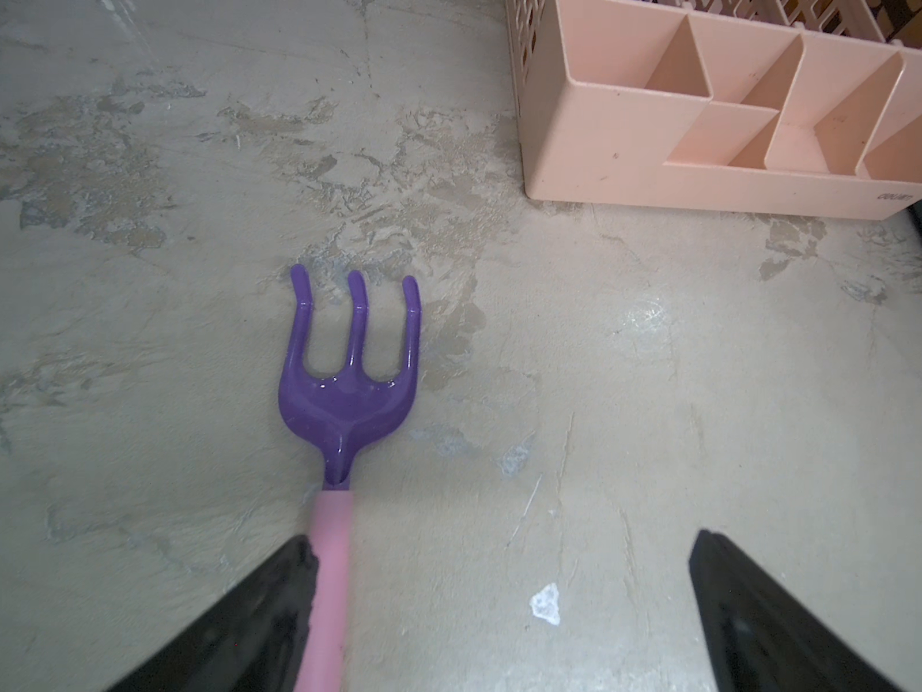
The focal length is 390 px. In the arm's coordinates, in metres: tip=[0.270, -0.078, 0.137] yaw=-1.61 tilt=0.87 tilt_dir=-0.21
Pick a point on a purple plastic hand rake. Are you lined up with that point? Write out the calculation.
Purple plastic hand rake: at (341, 412)
Spot straight below the gripper: (465, 527)
Offset right in the image ≈ -0.068 m
Offset up in the image ≈ 0.053 m
Image right, in the arm's axes = (cos(yaw), sin(yaw)) = (cos(-1.61), sin(-1.61)) = (-0.039, -0.999)
Image up, in the arm's axes = (-sin(yaw), cos(yaw)) = (0.999, -0.039)
Move = offset right × image right + offset up × image up = -0.068 × (-0.039, -0.999) + 0.053 × (0.999, -0.039) = (0.056, 0.066) m
Goal = tip + move = (0.270, -0.078) + (0.056, 0.066) = (0.326, -0.012) m
Distance to move = √(0.056² + 0.066²) = 0.087 m
Lined up (within 0.02 m)? 0.087 ≥ 0.02, so no
